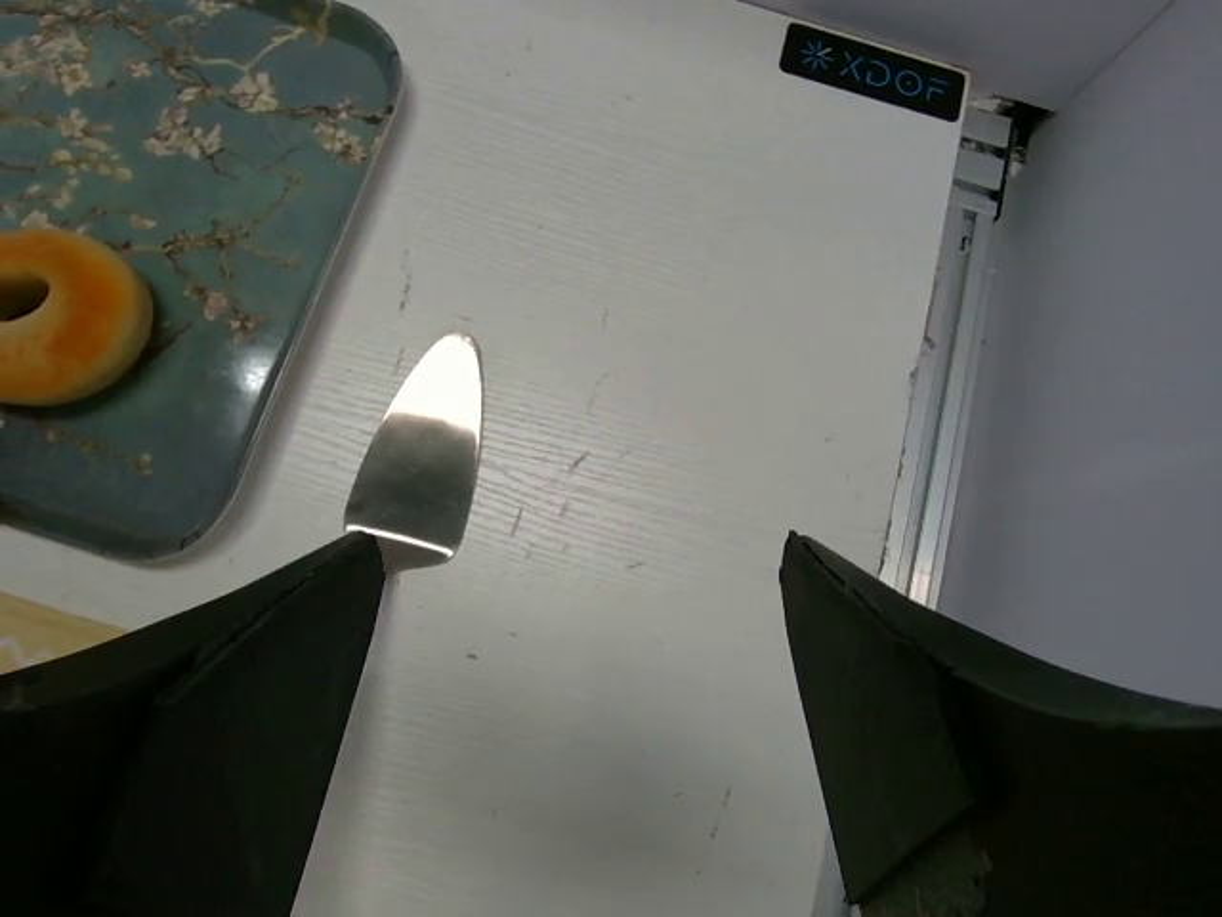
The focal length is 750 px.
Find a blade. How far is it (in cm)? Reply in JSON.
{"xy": [413, 488], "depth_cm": 37.6}
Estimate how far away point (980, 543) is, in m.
0.408
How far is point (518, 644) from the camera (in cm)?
36.8
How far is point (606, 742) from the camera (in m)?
0.364
